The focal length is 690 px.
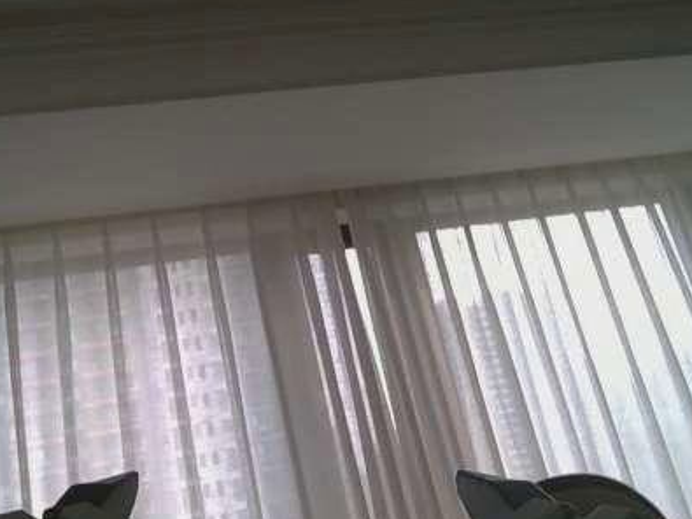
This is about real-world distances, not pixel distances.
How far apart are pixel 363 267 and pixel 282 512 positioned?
1026mm

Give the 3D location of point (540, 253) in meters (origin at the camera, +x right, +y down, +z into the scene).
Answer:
(0.809, -0.019, 3.033)

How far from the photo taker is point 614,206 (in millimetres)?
3207

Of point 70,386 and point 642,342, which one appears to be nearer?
point 70,386

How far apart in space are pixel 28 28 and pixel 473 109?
1.371m

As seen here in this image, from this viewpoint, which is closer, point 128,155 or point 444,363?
point 128,155

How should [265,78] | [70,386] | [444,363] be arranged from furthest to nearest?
1. [444,363]
2. [70,386]
3. [265,78]

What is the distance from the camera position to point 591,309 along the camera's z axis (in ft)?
9.733

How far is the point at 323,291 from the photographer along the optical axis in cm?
273.9

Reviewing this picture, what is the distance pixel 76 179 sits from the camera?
219.3 centimetres

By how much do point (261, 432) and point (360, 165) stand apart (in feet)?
3.390

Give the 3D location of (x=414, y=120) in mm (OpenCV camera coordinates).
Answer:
(214, -448, 2336)

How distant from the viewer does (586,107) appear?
8.253 feet

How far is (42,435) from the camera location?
7.437 ft

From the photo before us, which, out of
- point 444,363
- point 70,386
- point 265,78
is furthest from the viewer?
point 444,363

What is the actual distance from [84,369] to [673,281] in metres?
2.457

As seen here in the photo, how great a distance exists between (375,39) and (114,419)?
1.526m

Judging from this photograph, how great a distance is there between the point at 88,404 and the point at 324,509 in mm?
927

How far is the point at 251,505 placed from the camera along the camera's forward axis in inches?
91.74

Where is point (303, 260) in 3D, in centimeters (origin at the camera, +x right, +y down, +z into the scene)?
(-17.3, 0.6, 277.1)

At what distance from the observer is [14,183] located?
2.123 m

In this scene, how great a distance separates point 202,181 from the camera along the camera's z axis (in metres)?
2.415

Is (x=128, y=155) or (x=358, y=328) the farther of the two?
(x=358, y=328)
